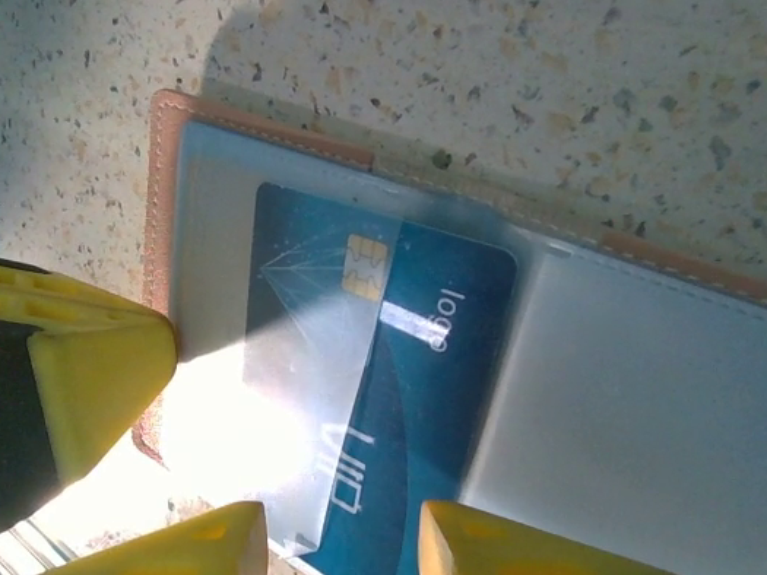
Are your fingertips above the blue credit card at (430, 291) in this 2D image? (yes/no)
no
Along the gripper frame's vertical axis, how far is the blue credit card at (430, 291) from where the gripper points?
0.031 meters up
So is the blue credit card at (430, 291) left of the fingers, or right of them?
right
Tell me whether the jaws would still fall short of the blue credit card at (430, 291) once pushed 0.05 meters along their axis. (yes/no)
no
